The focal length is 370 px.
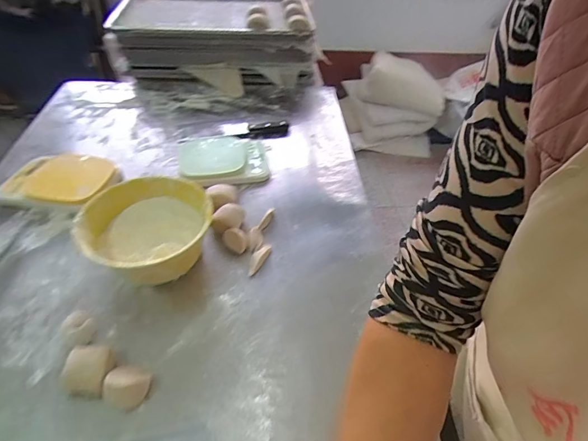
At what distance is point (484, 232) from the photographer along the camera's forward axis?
0.225 m

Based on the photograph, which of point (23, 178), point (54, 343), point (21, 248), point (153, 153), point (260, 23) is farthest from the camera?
point (260, 23)

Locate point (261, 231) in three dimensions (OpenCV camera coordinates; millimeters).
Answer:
(-60, 21, 712)

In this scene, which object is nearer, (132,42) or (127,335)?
(127,335)

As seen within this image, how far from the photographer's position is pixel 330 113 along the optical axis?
1.067 meters

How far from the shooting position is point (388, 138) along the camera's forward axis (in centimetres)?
221.9

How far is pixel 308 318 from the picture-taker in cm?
59.6

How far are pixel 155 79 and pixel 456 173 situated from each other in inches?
44.98

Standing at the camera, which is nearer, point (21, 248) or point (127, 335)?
point (127, 335)

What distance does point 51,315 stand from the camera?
588 mm

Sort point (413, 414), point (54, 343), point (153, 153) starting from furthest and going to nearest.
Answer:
point (153, 153)
point (54, 343)
point (413, 414)

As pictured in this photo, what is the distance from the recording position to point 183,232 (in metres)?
0.653

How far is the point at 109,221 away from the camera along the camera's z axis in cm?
66.5

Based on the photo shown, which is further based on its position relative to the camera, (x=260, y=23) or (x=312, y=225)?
(x=260, y=23)

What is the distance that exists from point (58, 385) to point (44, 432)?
56mm

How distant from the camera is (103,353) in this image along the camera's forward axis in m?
0.530

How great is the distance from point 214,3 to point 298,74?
0.453m

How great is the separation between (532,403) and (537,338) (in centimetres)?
4.7

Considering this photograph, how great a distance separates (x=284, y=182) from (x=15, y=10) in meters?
2.124

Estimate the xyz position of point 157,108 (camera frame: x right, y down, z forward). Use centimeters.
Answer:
(-37.0, -30.6, 104.0)

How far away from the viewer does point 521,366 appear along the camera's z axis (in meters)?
0.215

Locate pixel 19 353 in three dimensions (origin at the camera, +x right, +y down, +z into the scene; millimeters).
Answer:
(-383, 187, 549)

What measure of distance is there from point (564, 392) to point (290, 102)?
40.05 inches
